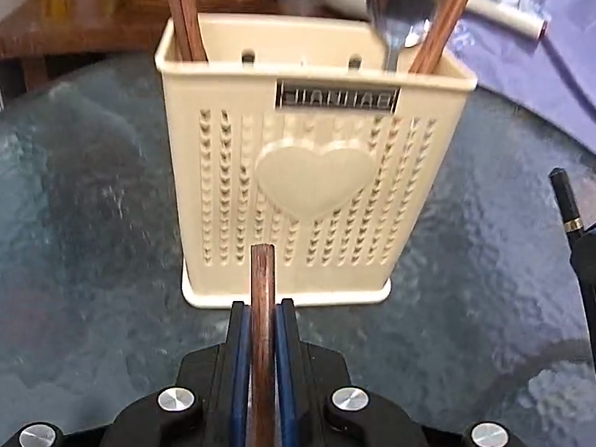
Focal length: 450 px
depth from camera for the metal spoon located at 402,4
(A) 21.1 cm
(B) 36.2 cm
A

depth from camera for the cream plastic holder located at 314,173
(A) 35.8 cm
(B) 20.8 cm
B

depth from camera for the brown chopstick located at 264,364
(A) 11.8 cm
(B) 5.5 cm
A

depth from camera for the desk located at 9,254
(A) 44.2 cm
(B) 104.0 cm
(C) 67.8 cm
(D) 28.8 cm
D

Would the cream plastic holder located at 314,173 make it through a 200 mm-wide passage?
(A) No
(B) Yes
B

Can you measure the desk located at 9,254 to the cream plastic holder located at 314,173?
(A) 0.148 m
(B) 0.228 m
B

